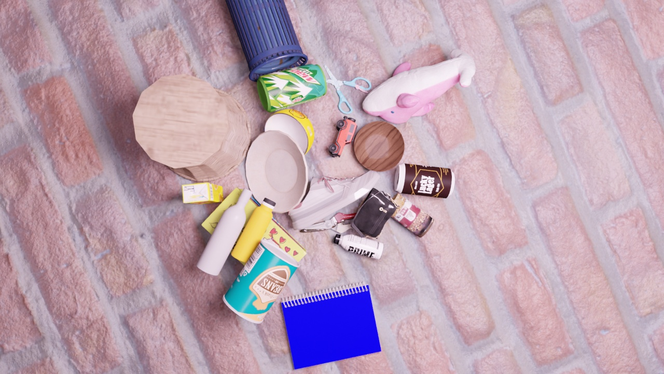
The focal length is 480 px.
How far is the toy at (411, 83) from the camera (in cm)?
109.7
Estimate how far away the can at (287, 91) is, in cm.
108.9
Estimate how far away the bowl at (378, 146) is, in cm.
113.1
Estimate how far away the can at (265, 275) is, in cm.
100.9
